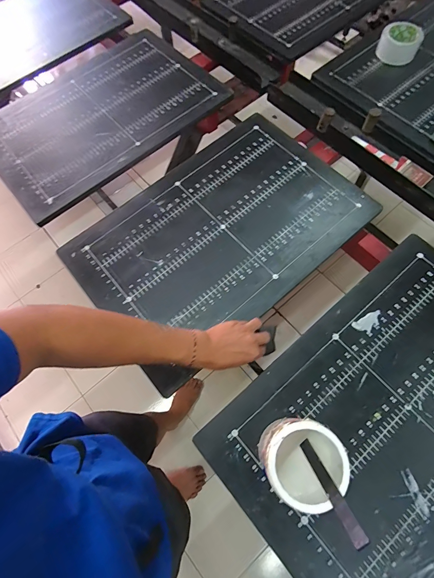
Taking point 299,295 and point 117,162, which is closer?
point 117,162

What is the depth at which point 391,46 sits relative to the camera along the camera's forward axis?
83.7 centimetres

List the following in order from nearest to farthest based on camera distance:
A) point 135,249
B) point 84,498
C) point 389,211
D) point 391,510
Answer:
point 84,498
point 391,510
point 135,249
point 389,211

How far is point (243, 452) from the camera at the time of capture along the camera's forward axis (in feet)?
1.67

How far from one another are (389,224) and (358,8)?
103.8 cm

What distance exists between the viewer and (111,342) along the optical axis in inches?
14.81

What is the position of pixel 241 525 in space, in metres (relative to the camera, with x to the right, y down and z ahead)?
(0.097, 0.945, 1.230)

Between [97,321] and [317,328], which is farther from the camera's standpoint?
[317,328]

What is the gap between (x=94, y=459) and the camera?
482mm

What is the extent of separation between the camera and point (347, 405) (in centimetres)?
52.8

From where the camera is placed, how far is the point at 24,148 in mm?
804

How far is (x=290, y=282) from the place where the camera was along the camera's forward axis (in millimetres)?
615

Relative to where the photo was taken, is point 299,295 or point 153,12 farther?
point 299,295

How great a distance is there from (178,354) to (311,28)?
40.79 inches

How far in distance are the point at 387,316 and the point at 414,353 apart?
7.8 centimetres

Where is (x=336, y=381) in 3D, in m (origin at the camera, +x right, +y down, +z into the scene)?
(0.211, 0.164, 0.546)

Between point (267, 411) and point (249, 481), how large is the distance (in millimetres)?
111

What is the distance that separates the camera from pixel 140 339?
15.74 inches

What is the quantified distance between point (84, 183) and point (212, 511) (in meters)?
1.27

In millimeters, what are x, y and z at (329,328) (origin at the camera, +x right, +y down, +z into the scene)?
(211, 75, 580)

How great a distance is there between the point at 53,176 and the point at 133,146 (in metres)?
0.21

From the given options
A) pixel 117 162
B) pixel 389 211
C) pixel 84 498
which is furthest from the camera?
pixel 389 211

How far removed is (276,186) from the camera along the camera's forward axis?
707 mm
